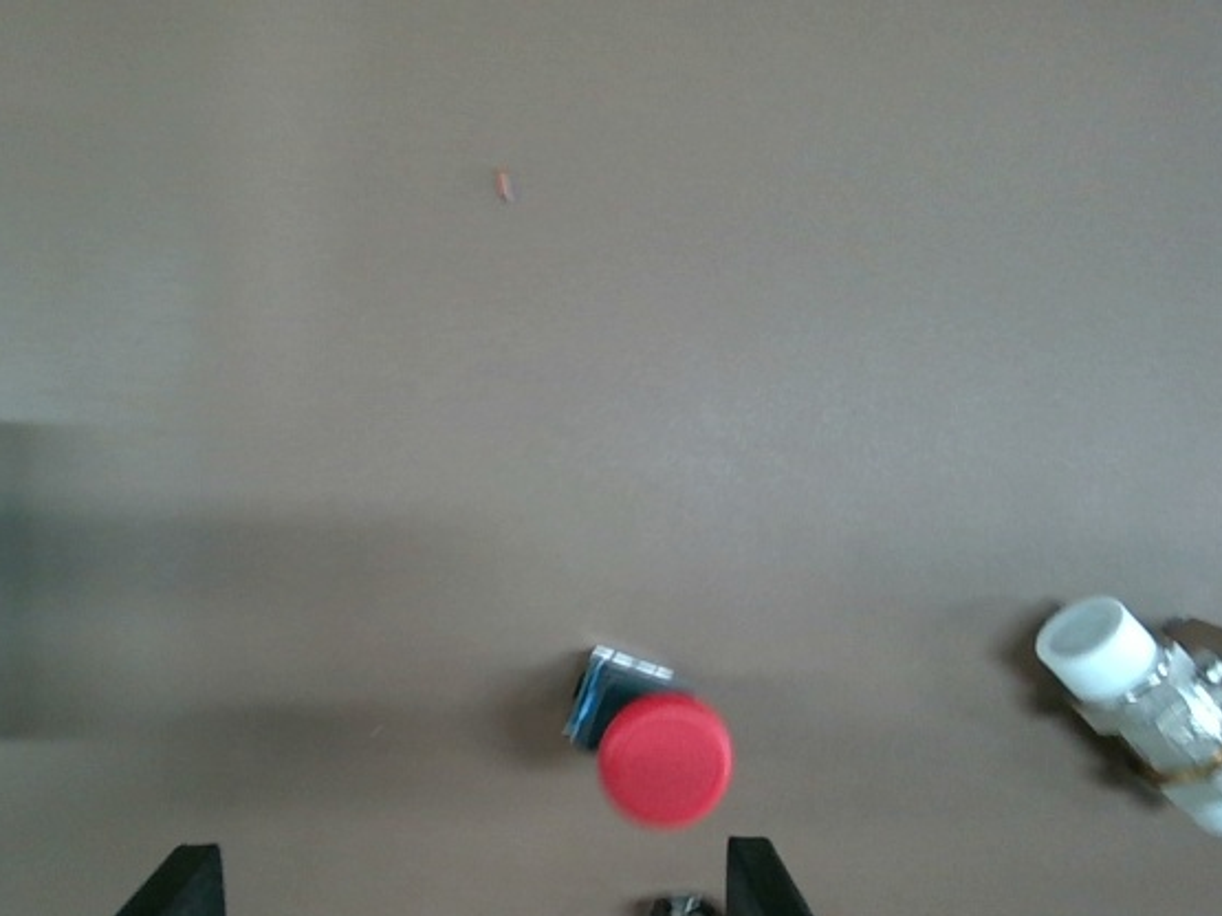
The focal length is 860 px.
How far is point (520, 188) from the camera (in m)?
0.30
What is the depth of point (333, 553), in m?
0.30
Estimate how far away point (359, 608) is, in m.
0.30
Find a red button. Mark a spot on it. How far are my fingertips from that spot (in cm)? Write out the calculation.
Where the fingertips would meet: pixel (479, 860), depth ~ 16.4 cm
Red button: pixel (666, 749), depth ~ 23.7 cm
Ahead = object depth - fingertip depth = 23.7 - 16.4 = 7.3 cm
Right of the fingertips ~ 4.7 cm
Down from the fingertips ~ -0.4 cm
Straight-line distance = sqrt(ahead**2 + right**2 + down**2) = sqrt(7.3**2 + 4.7**2 + (-0.4)**2) = 8.7 cm
